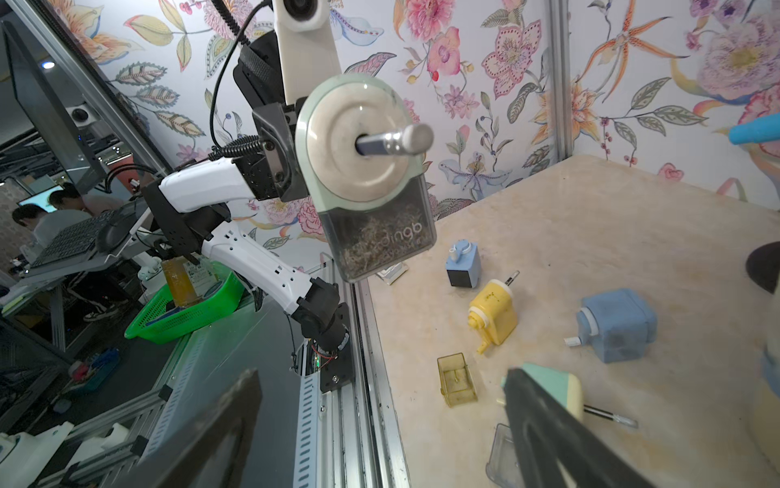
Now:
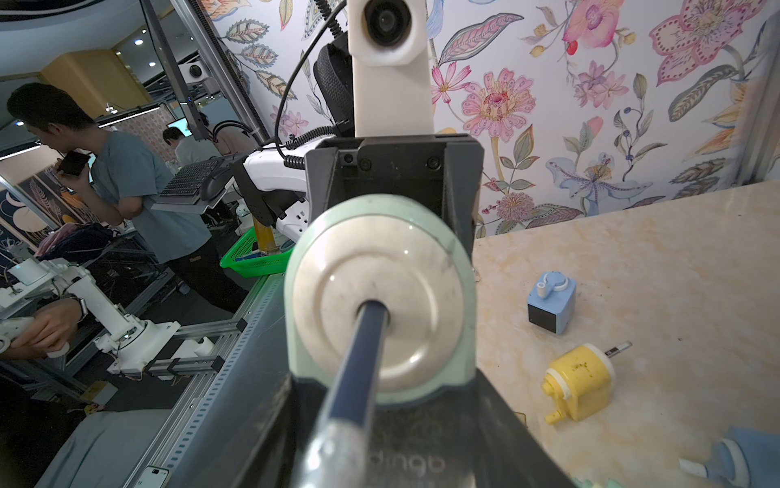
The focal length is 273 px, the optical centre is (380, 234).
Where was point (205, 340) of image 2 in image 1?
[115, 429]
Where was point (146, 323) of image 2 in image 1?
[19, 438]
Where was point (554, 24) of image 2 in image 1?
[419, 59]
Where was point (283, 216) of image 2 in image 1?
[210, 237]
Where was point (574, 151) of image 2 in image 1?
[456, 153]
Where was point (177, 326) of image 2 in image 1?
[69, 427]
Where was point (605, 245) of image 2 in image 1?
[492, 218]
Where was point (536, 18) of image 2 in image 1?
[405, 55]
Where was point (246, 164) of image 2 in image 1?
[163, 185]
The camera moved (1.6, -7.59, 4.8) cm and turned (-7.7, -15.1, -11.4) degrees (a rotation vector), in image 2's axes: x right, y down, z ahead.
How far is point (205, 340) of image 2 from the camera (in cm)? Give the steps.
Match in image 1: (115, 429)
Lens distortion: small, but non-square pixels can throw off triangulation
Depth: about 83.1 cm
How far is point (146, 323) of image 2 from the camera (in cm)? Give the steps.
Match in image 1: (19, 438)
Lens distortion: small, but non-square pixels can throw off triangulation
Depth: about 87.0 cm
